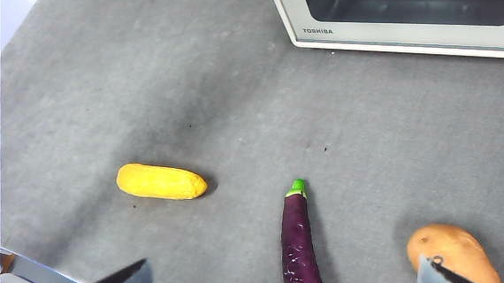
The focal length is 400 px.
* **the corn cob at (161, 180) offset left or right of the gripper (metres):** 0.162 to the left
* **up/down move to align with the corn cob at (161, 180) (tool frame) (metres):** 0.098 down
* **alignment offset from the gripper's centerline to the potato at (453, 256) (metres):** 0.144 to the right and 0.108 down
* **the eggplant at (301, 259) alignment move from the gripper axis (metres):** 0.012 to the right and 0.142 down
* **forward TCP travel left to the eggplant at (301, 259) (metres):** 0.242
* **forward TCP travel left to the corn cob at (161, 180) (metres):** 0.361
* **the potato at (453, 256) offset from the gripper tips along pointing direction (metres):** 0.192
